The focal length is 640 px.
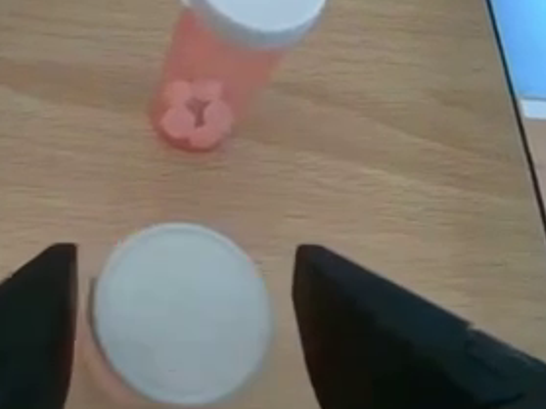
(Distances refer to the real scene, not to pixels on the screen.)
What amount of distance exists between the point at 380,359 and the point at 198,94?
78 millimetres

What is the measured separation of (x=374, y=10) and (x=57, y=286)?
15.8 centimetres

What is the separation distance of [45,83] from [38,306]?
0.347 ft

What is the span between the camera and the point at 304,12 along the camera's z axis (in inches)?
4.54

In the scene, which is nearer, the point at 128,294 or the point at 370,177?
the point at 128,294

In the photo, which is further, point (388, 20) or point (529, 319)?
point (388, 20)

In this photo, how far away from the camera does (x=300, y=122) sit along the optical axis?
7.30 inches

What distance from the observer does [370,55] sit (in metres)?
0.20

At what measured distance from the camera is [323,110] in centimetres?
18.9

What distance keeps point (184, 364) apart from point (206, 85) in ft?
0.23

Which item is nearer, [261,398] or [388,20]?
[261,398]

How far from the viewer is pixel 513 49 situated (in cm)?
22.9

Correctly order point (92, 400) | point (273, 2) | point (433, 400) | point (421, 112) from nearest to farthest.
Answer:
point (433, 400)
point (273, 2)
point (92, 400)
point (421, 112)

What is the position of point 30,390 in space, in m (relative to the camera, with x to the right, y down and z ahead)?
(-0.028, 0.022, 0.070)

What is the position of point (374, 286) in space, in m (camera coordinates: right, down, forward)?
(0.013, 0.011, 0.090)

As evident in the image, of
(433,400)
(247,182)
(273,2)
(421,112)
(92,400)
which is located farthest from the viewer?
(421,112)

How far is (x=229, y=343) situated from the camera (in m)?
0.09

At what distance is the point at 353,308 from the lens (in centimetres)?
9.1

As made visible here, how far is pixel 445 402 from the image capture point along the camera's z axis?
0.07 m

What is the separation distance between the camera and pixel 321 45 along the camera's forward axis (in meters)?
0.20

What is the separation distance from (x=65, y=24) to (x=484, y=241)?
0.13 m

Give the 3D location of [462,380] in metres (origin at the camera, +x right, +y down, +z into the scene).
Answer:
(0.018, 0.017, 0.070)

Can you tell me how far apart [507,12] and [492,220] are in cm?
7.8
